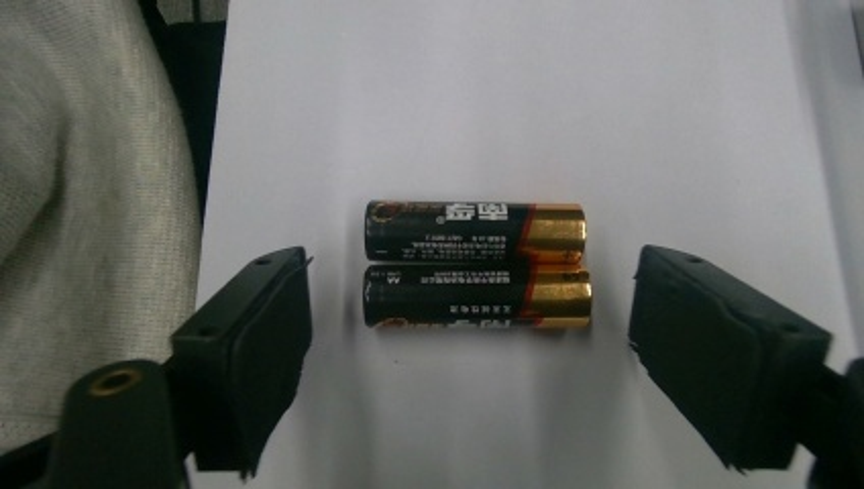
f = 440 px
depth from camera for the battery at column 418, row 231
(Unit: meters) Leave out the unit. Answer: 0.098
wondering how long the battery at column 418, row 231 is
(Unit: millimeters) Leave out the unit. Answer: 48
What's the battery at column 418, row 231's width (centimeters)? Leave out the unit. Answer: 1.3
